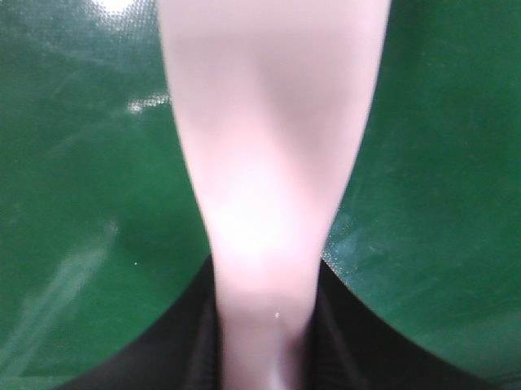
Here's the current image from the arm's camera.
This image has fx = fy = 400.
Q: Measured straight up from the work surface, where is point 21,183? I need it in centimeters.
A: 0.0 centimeters
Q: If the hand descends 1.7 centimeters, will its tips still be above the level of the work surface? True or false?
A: true
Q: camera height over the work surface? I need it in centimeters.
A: 13.3 centimeters
